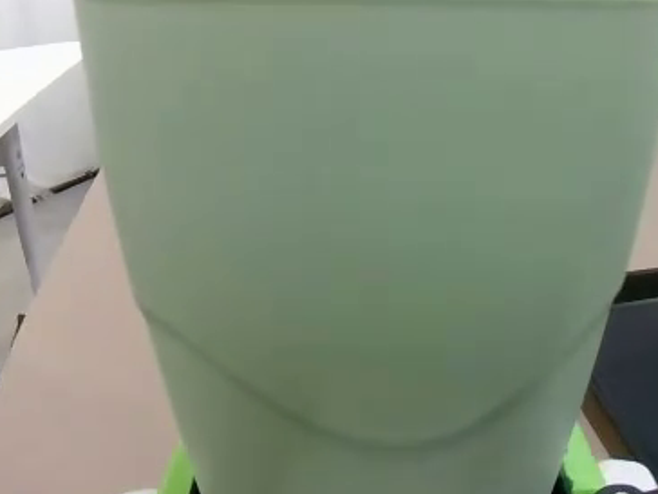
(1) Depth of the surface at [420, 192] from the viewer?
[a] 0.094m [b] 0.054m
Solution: [b]
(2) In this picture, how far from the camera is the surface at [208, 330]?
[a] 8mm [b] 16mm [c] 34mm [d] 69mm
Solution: [d]
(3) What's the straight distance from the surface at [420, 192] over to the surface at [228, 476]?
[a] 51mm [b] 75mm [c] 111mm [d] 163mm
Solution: [a]
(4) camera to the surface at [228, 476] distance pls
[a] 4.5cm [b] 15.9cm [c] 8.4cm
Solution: [c]
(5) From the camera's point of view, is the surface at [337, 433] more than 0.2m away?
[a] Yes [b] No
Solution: [b]
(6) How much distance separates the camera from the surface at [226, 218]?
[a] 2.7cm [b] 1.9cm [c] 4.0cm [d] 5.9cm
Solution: [d]
